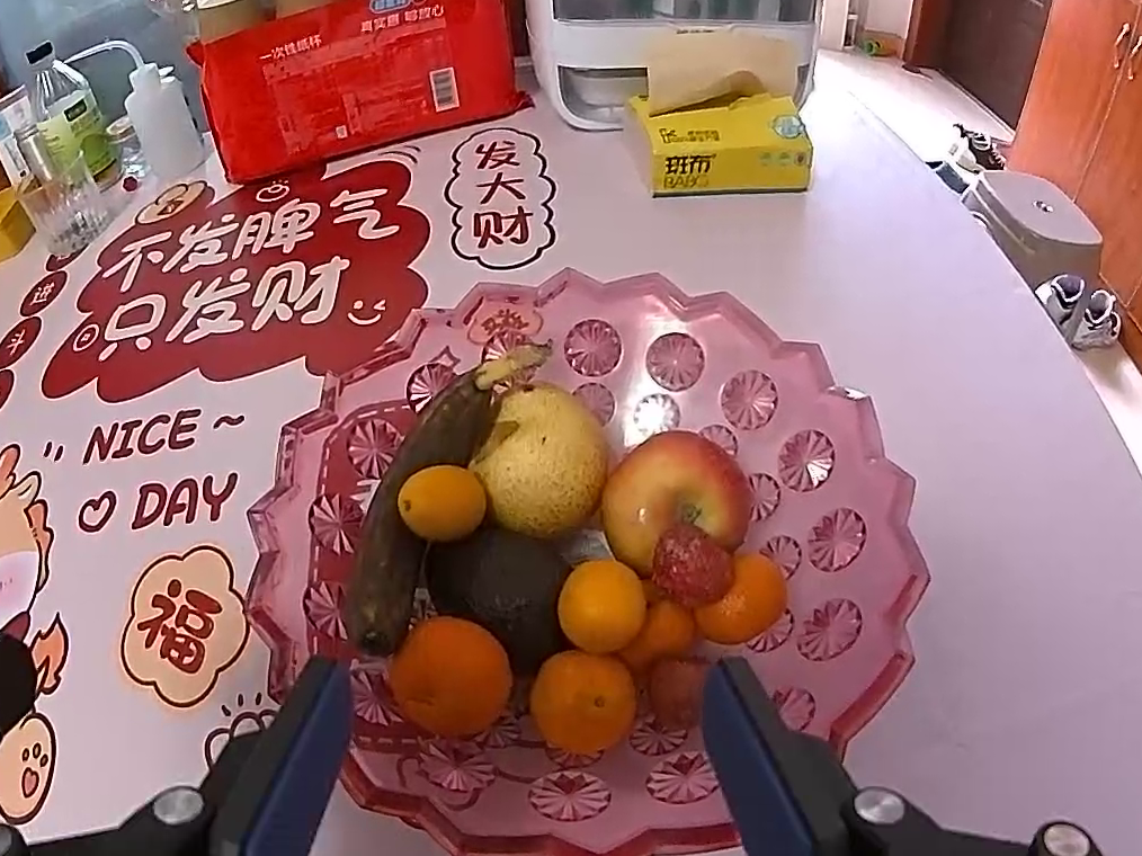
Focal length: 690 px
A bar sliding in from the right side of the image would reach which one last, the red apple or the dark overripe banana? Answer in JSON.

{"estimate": "the dark overripe banana"}

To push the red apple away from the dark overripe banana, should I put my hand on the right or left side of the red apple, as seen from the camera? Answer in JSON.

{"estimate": "left"}

